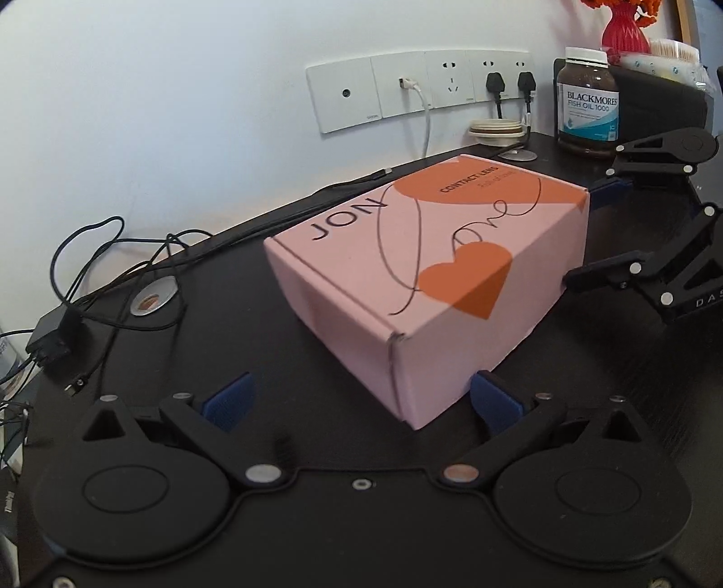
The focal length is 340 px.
lens-to-surface at 447,229 distance ... 0.161 m
depth of the surface at 511,78 ... 0.447 m
measured distance the surface at 365,219 to the surface at 290,407 ... 0.109 m
